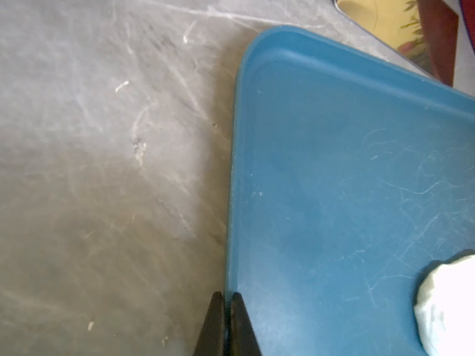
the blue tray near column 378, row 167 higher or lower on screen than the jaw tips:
Higher.
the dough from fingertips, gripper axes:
Right: 6.9 inches, down: 2.2 inches, forward: 1.4 inches.
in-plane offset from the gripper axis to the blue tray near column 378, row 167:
Right: 4.2 inches, up: 1.3 inches.
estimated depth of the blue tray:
5.7 inches.
